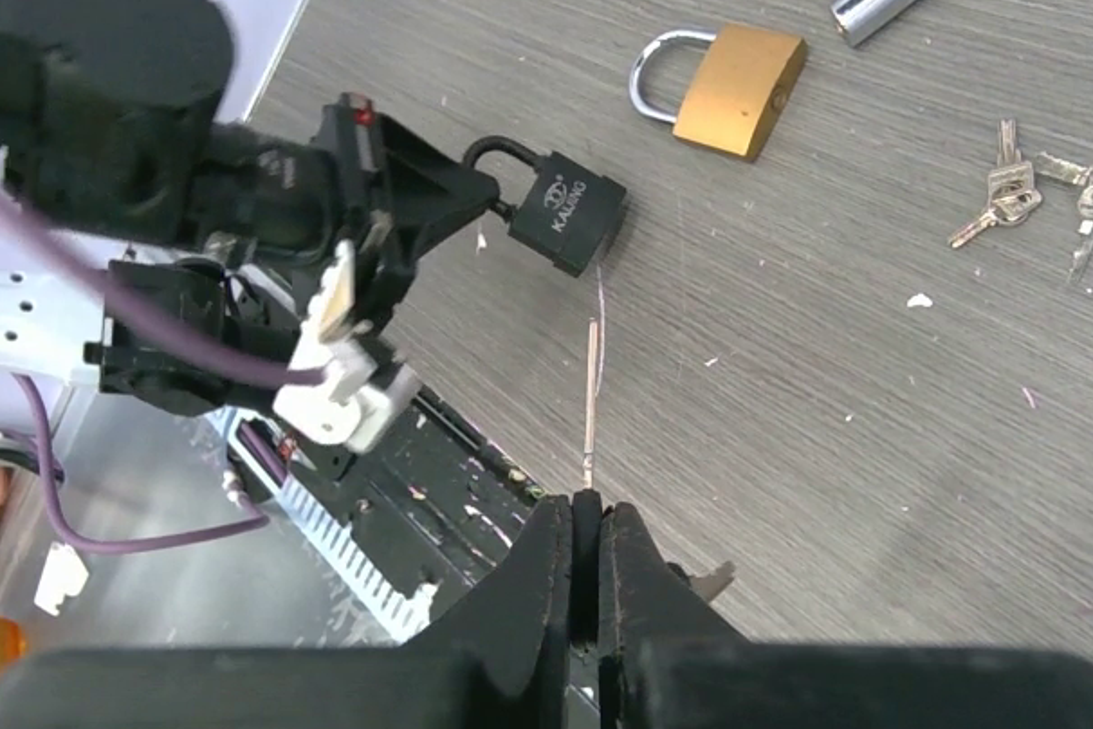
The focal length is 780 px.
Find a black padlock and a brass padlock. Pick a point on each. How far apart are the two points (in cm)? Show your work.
Black padlock: pixel (563, 222), depth ≈ 42.6 cm
Brass padlock: pixel (724, 119), depth ≈ 41.3 cm
Offset across the image ≈ 10.0 cm
Depth offset = 42.6 - 41.3 = 1.3 cm
Total distance = sqrt(offset across the image^2 + depth offset^2) = sqrt(10.0^2 + 1.3^2) = 10.1 cm
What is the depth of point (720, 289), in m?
0.417
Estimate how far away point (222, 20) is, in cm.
24.9
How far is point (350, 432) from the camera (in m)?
0.316
